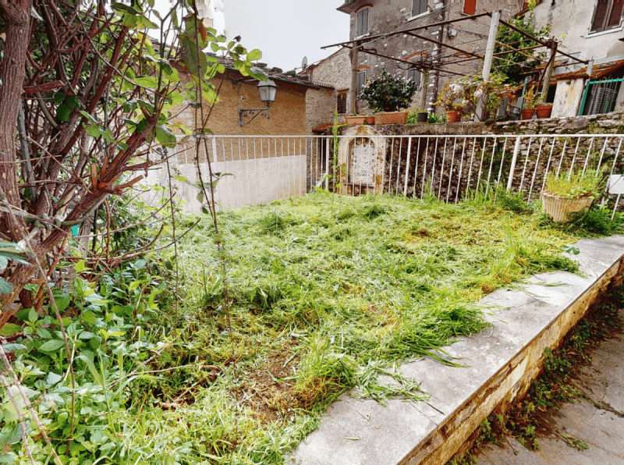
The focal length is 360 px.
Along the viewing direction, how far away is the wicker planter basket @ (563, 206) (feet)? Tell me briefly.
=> The depth is 11.0ft.
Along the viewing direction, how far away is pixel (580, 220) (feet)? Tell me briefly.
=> The depth is 11.1ft.
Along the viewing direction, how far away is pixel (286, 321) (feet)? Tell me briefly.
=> The depth is 7.2ft.
